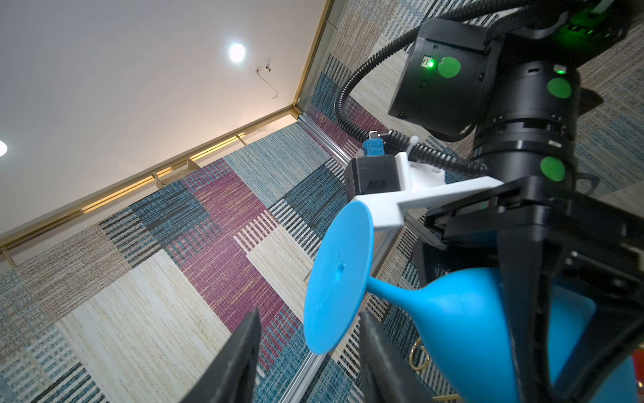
Tell me how far into the scene the spot at x=124, y=386 sits, measured from the camera. No need to be exact.
=> 41 centimeters
Of the spot at x=348, y=30 and the spot at x=456, y=355, which one is farther from the camera?
=> the spot at x=348, y=30
For this image, is the camera closer to the spot at x=59, y=332 or not, when compared with the spot at x=166, y=230?
=> yep
I want to know how far the spot at x=330, y=182 is from the camera. No need to be exact.
=> 87 centimeters
So how far away from us is the spot at x=515, y=229 in this picture? No need to be exact.
=> 11 centimeters
Using depth, how far is the spot at x=330, y=182 from the spot at x=456, y=355? No need to be exact.
=> 77 centimeters
